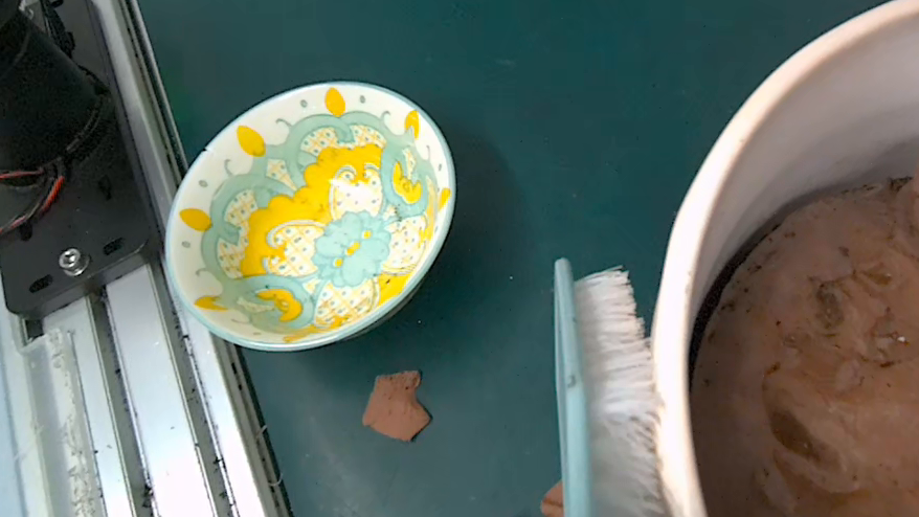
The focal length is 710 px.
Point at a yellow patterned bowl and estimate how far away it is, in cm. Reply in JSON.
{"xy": [310, 218], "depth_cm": 36.4}
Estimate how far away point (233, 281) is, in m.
0.33
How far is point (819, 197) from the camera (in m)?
0.22
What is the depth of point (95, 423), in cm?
32.6
